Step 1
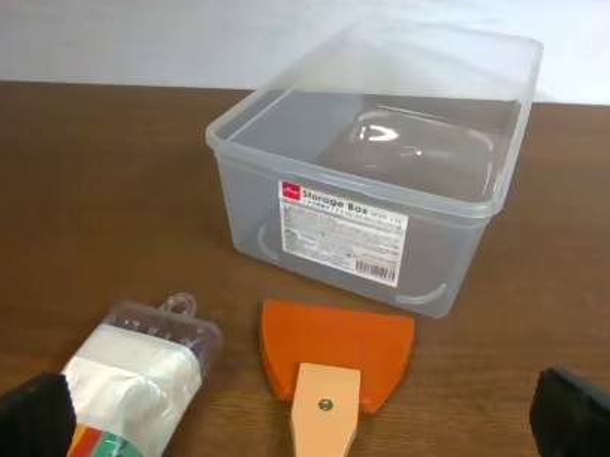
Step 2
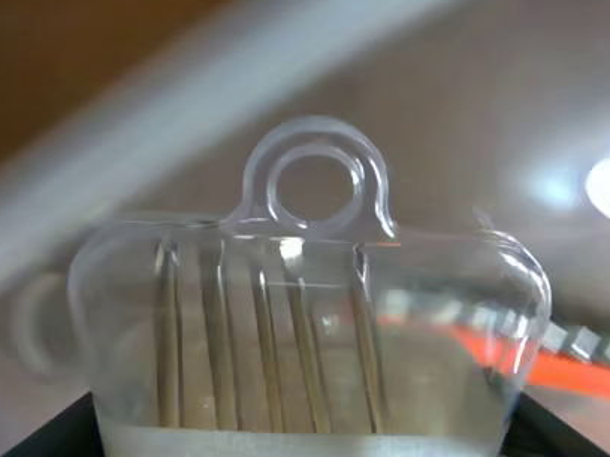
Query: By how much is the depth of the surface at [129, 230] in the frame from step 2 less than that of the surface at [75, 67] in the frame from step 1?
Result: 453 mm
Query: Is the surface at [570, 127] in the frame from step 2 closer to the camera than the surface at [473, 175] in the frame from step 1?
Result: Yes
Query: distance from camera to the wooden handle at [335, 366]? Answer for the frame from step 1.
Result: 273 mm
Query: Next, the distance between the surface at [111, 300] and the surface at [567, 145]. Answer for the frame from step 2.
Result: 156 mm
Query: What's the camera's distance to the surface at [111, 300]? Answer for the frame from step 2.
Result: 165 mm
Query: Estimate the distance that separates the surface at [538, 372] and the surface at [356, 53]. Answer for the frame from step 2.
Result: 131 mm
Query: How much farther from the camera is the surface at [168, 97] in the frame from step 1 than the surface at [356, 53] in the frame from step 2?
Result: 445 mm
